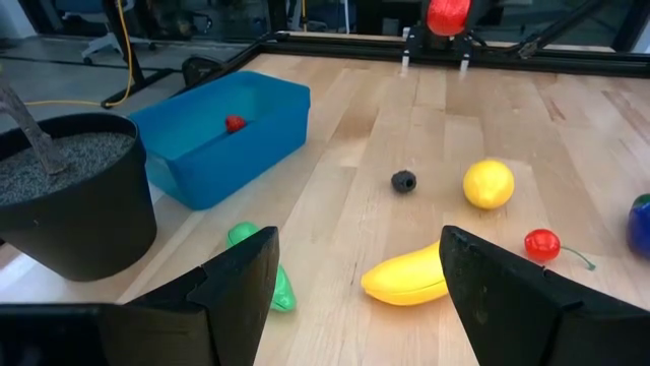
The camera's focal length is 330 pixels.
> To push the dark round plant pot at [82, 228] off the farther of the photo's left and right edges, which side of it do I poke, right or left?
Left.
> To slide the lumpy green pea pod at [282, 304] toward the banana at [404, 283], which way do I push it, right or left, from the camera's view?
Right.
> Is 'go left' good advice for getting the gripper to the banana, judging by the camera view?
No.
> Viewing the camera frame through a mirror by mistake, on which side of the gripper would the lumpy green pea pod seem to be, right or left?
Right.
